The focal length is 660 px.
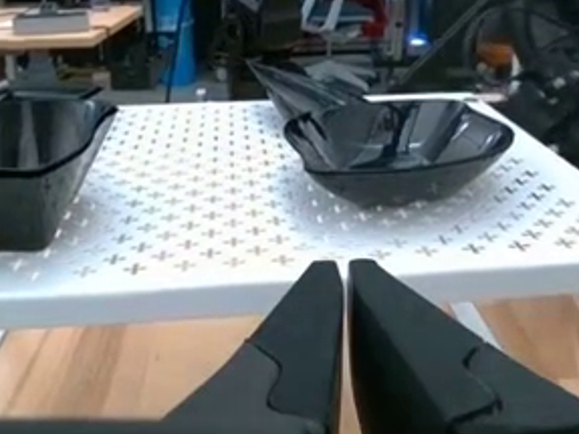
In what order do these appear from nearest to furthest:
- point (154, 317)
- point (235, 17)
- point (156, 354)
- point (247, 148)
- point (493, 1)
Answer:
point (154, 317)
point (247, 148)
point (156, 354)
point (493, 1)
point (235, 17)

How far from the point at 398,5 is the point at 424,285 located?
3.79m

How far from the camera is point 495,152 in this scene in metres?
0.24

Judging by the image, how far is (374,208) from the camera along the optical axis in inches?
9.89

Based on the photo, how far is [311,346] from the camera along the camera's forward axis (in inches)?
2.94

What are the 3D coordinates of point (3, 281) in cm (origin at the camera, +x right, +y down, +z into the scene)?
(-9.1, 2.0, 20.7)

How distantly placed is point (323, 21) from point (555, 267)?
3.96m

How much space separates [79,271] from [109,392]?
18.2 cm

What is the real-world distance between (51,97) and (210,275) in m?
0.12

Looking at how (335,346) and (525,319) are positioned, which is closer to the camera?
(335,346)

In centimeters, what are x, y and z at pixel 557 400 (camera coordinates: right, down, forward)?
(2.5, 1.7, 6.3)

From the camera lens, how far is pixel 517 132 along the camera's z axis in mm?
327

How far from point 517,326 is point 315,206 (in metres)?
0.21

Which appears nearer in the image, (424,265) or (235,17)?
(424,265)

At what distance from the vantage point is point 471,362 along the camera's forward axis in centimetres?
7.0

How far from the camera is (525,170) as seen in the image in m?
0.28

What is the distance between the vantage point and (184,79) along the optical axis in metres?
4.95

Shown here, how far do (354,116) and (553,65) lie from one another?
238mm

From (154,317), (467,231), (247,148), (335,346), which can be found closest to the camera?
(335,346)

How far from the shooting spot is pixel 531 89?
42.5 cm

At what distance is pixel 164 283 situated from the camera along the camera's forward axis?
0.20m

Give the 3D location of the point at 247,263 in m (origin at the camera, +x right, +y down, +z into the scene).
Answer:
(-0.014, 0.015, 0.216)
